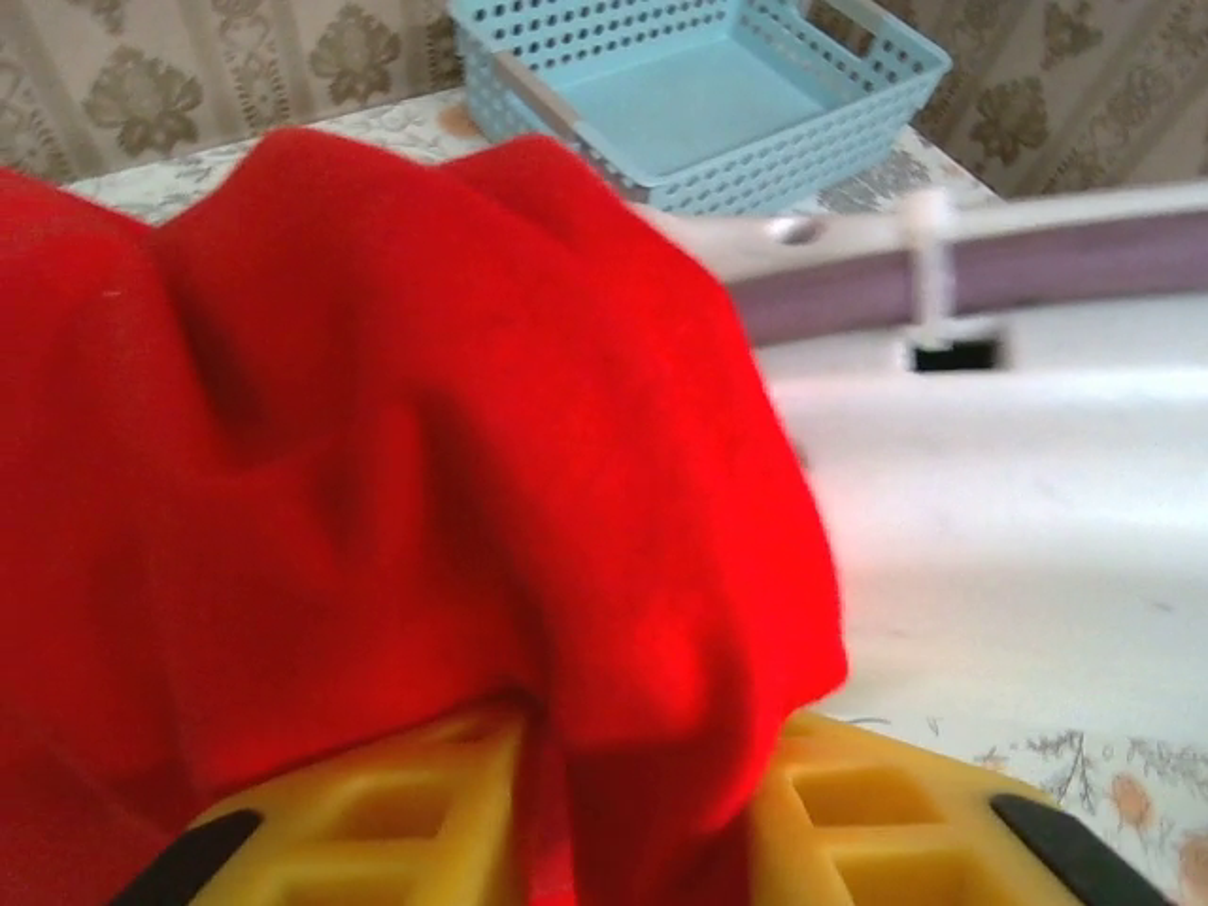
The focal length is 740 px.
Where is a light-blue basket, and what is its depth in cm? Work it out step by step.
Pixel: (706, 104)
Endpoints: (469, 106), (920, 106)
Apparent size = 920 - 469 = 451 px
True size ≈ 32.4 cm
Depth = focal length · true size / apparent size = 740 · 32.4 / 451 = 53.2 cm
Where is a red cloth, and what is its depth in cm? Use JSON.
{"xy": [384, 442], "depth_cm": 7.2}
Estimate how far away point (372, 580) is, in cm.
7.5
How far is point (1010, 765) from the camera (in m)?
0.336
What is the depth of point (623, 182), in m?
0.400
